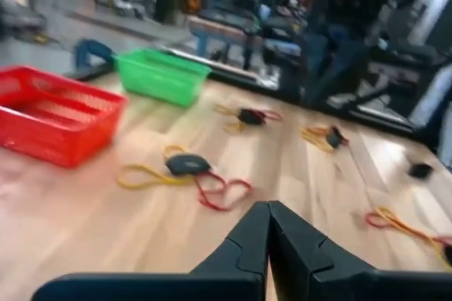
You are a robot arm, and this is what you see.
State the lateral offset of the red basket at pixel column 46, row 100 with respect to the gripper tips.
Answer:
The horizontal offset in the image from the tool tip to the red basket at pixel column 46, row 100 is 27.0 centimeters to the left.
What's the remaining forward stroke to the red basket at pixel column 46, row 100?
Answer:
The approach-axis offset between the TCP and the red basket at pixel column 46, row 100 is 28.8 centimeters.
